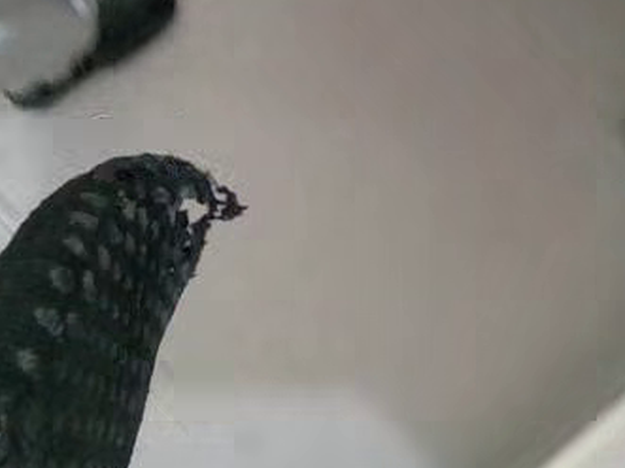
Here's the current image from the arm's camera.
Give me the range from the camera to pixel (31, 272).
Options: 18cm | 11cm | 7cm | 5cm
Answer: 7cm
How much extra depth does pixel (53, 150) have over pixel (2, 312)?
Options: 96cm | 63cm
Answer: 63cm
Work out how far pixel (218, 425) is from the camera's viewpoint.
Options: 24cm | 78cm | 13cm | 44cm
Answer: 78cm
Pixel (46, 406) or pixel (176, 68), which one's closer?
Options: pixel (176, 68) | pixel (46, 406)
Answer: pixel (46, 406)
